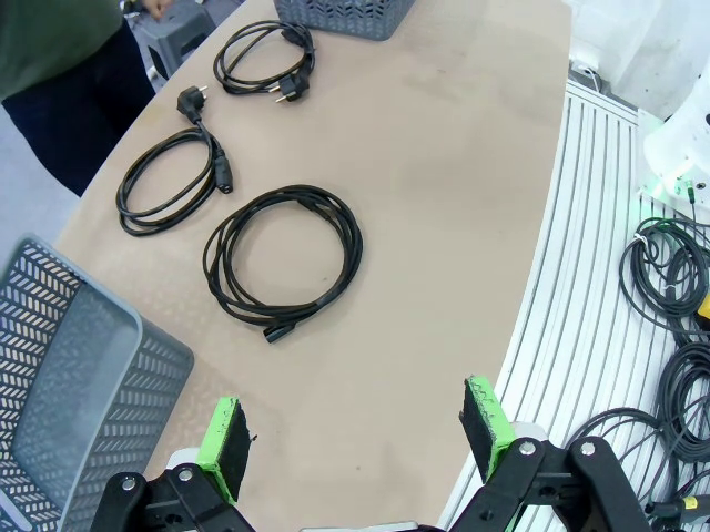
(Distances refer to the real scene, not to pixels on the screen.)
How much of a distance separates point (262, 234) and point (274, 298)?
0.079 metres

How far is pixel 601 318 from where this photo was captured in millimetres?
546

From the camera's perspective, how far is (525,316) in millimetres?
556

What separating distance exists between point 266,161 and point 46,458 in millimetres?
484

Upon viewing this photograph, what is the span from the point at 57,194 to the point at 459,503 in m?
2.001

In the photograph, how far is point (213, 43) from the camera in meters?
0.580

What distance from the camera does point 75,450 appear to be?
36.4 cm

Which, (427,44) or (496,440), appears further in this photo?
(427,44)

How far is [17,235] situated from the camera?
146.7 centimetres

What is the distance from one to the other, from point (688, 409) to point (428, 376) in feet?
1.638

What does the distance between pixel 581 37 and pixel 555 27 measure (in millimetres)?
1222

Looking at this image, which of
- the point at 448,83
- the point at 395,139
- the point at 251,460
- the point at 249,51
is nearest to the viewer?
the point at 251,460

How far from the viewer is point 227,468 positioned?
0.336ft

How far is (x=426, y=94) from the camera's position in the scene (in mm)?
515

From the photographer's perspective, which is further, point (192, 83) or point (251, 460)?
point (192, 83)

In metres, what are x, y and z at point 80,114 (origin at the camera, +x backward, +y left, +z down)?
(-0.672, 0.585, -0.334)

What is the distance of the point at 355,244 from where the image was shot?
427 mm

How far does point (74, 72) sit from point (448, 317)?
0.805 m

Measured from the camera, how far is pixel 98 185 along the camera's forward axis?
0.493m

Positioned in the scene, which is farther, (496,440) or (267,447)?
(267,447)

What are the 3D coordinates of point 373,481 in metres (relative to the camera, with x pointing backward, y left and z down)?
(-0.356, -0.019, 0.206)

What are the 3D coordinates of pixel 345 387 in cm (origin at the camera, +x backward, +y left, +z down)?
(-39.0, 0.8, 11.6)

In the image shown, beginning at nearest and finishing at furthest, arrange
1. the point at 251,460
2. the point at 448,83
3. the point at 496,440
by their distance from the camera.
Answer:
the point at 496,440
the point at 251,460
the point at 448,83
